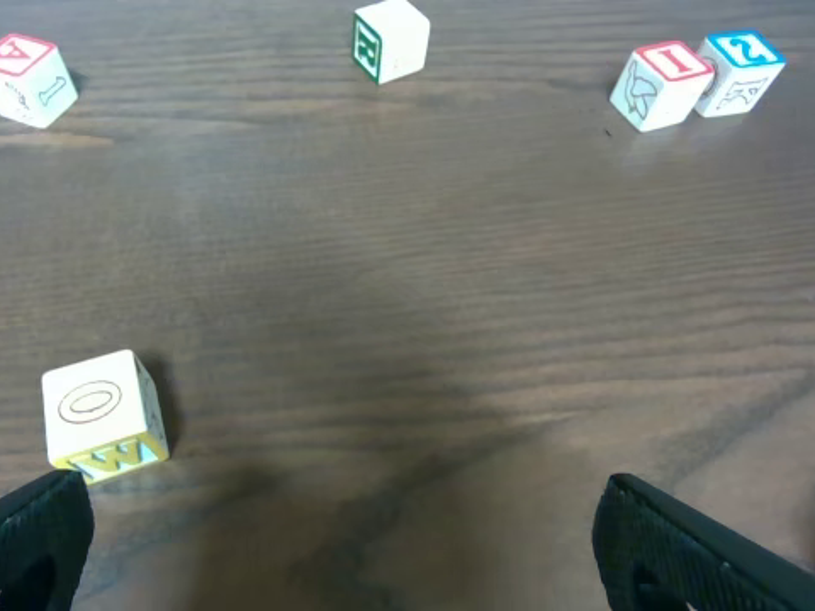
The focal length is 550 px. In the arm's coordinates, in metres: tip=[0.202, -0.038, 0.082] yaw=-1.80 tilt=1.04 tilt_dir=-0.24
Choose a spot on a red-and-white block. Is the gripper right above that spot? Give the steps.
Red-and-white block: pixel (19, 68)
Where the gripper would land: (329, 577)
Error right in the image ≈ -0.153 m
Error up in the image ≈ 0.214 m
Image right, in the arm's axes = (cos(yaw), sin(yaw)) = (cos(-1.80), sin(-1.80)) = (-0.227, -0.974)
Image up, in the arm's axes = (-sin(yaw), cos(yaw)) = (0.974, -0.227)
Move = error right × image right + error up × image up = -0.153 × (-0.227, -0.974) + 0.214 × (0.974, -0.227) = (0.243, 0.100) m
Target = tip + move = (0.202, -0.038) + (0.243, 0.100) = (0.445, 0.062) m
Distance to move = √(0.243² + 0.100²) = 0.263 m
Lined up (within 0.02 m)? 0.263 ≥ 0.02, so no
